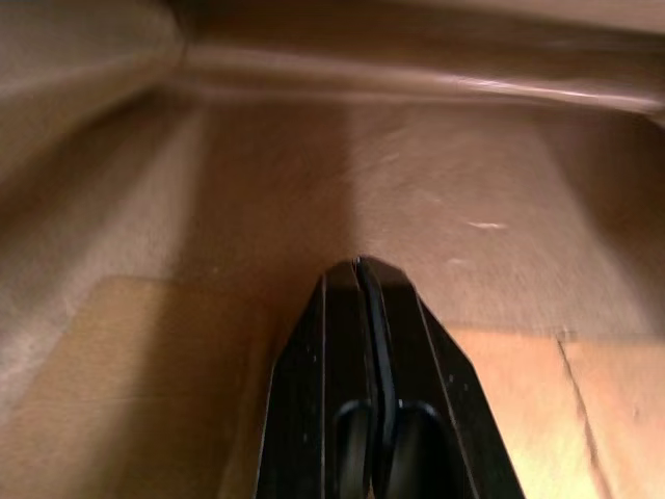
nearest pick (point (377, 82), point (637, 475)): point (637, 475)
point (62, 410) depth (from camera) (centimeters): 7
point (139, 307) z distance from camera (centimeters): 9
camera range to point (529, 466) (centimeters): 8
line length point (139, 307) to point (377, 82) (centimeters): 11
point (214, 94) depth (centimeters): 13
